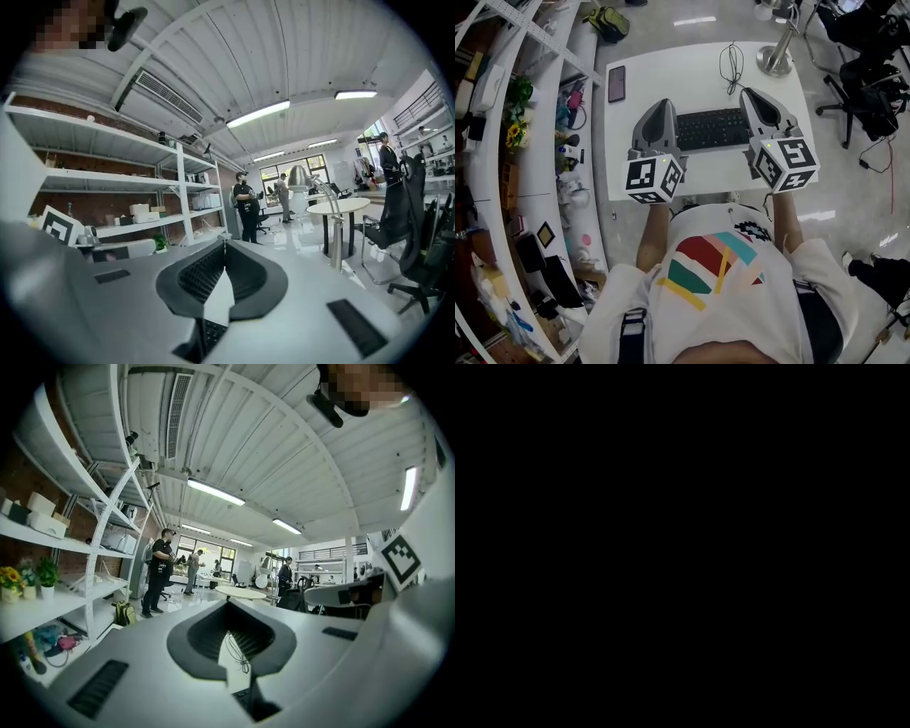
The picture puts the point at x=170, y=454 at a depth of 1.29 m.
Between the point at x=258, y=500 and the point at x=294, y=602, the one that comes first in depth is the point at x=294, y=602.
The direct distance between the point at x=298, y=553 and the point at x=215, y=490 works out to 4.56 m.
